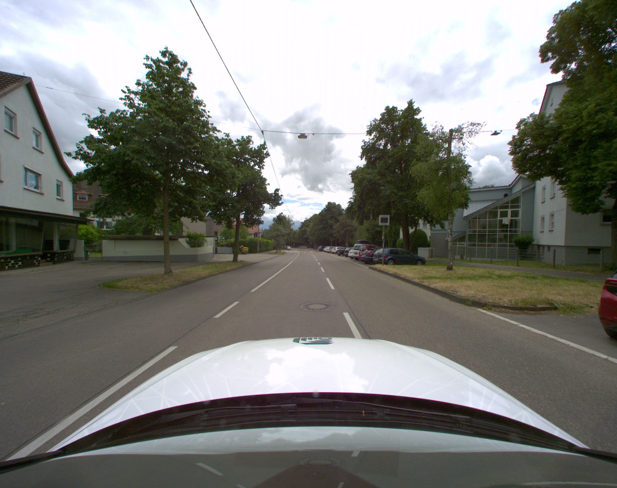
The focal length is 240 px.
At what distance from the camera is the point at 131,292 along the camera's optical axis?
790 centimetres

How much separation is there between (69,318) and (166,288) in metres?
3.65

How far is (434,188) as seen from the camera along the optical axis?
1300cm

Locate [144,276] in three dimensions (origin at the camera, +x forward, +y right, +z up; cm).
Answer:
(1028, -701, -136)

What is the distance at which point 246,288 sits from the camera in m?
8.92

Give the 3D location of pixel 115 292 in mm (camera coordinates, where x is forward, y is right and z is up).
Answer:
(7686, -6176, -1544)

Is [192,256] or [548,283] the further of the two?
[192,256]

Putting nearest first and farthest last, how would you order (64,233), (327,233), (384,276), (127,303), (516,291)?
(516,291) < (127,303) < (384,276) < (64,233) < (327,233)

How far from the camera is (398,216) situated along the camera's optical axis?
25489 mm

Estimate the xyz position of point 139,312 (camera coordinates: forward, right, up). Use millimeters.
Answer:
(5849, -4117, -1643)

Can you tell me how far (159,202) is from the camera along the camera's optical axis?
1251cm

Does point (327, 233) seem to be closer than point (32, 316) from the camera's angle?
No

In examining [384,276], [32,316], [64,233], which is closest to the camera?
[32,316]

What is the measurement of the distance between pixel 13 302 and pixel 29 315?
1623 mm

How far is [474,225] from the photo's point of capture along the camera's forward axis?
1305 inches

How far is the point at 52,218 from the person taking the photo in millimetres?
14088

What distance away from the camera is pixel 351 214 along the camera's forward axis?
83.6 feet

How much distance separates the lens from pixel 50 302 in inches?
253

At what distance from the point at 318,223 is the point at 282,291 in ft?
225

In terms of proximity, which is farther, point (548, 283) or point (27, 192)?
point (27, 192)

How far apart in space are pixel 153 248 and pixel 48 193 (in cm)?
719

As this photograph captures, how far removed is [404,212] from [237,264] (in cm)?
1635

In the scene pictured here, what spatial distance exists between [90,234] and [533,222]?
48765 mm
